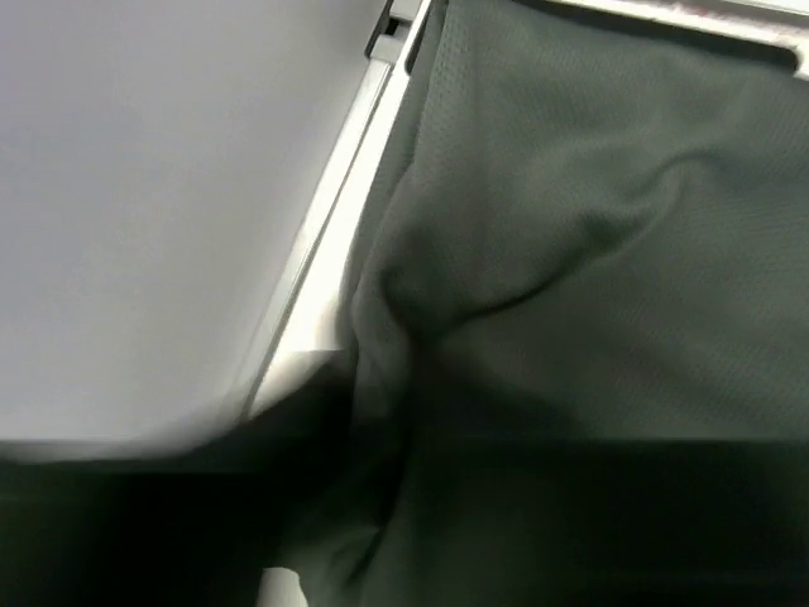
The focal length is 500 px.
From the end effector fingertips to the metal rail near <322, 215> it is 71 mm.
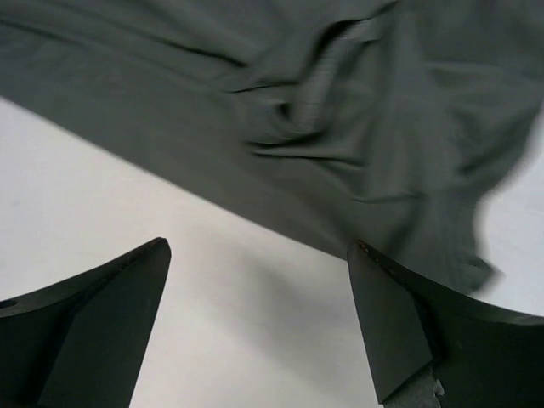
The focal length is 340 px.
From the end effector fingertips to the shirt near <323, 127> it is 120 mm.
